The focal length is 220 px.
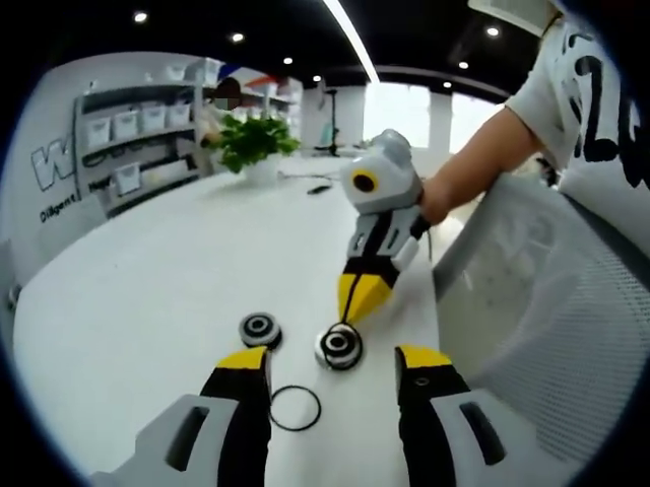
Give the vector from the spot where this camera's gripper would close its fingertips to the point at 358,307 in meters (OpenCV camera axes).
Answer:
(0.020, -0.008, 0.064)

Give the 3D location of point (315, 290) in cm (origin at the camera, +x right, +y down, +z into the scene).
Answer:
(-1.9, 5.4, 27.6)

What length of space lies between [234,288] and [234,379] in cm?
22.1

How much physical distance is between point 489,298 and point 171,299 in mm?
416

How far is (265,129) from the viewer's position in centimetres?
69.2

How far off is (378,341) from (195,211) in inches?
24.67

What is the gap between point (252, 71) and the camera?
2736 millimetres

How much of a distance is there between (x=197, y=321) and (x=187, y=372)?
7.3 cm

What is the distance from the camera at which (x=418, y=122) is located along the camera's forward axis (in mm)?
4075

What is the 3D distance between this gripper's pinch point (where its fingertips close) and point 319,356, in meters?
0.068

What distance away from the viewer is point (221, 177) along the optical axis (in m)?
1.102

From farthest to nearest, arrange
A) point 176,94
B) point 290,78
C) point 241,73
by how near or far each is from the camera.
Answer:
point 290,78
point 241,73
point 176,94

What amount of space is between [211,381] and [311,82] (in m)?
5.669

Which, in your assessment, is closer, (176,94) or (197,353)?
(197,353)

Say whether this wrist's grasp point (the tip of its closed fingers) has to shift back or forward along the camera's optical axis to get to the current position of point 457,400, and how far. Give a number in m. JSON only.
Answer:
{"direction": "back", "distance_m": 0.066}

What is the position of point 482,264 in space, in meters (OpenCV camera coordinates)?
(0.206, 0.020, 0.238)

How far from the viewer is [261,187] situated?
797 millimetres

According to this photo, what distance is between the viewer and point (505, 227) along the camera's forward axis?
20.8 centimetres

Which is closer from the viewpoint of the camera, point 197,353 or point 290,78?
point 197,353

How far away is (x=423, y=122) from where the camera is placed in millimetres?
4048

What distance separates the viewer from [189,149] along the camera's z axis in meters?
2.223

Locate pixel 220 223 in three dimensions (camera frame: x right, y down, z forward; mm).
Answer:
(-264, -61, 472)

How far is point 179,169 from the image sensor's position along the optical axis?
1.984 m

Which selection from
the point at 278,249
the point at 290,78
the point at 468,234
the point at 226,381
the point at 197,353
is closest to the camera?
the point at 226,381

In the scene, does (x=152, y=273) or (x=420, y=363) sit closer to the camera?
(x=420, y=363)

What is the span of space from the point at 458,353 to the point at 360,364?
127 mm

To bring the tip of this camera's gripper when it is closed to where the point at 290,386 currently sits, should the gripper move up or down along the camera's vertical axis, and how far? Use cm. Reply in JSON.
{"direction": "down", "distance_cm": 6.1}
